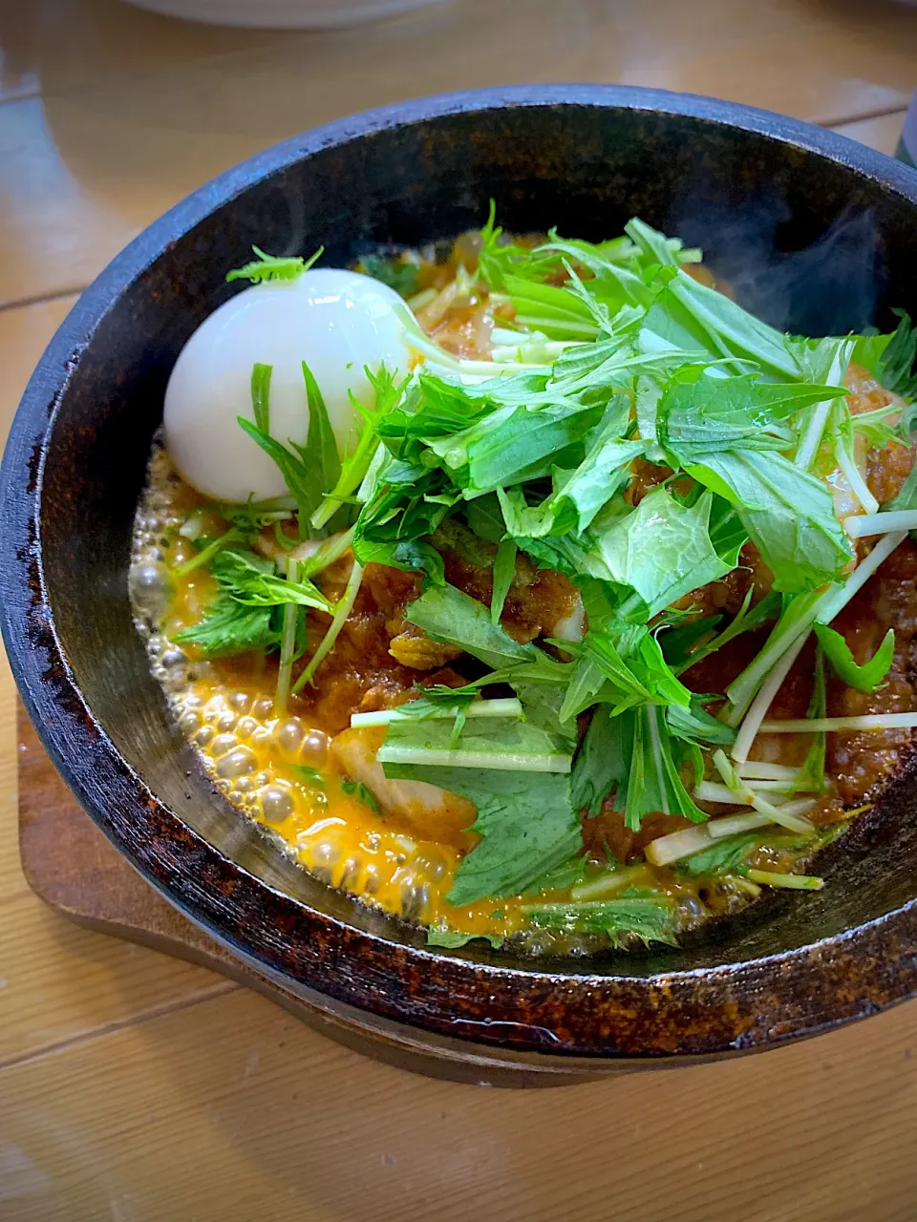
How far off is the white vegetable stem seen at (794, 650) from the wooden trivet seen at (159, 926), in centimeters? A rough figure will do. Just the number. -> 13
What is the distance between the camera and the wooden trivet seen at (159, 926), in centimeters? A rough figure will do. Just the number. -> 25
How far does the camera sit from the white vegetable stem seen at (794, 650), in centimeters? A rough figure will do. Just the number. -> 23
Estimate how far from the lens the white poached egg seen at (283, 344) is. (Unit: centimeters) A rough figure will do. Just the number. -> 25
Camera distance of point (810, 368), in centimeters? A rough figure will do. Just the number. -> 24
Could you estimate how far point (354, 158) is from the camera, in centimeters? A rough figure will do. Just the number. -> 27
what is distance of point (66, 997) to the camera
(Unit: centimeters) A rough figure will do. Just the number. -> 26
How far from the white poached egg seen at (283, 344) is point (66, 997), in centimeters? A rough figure will do. Just the number. -> 14
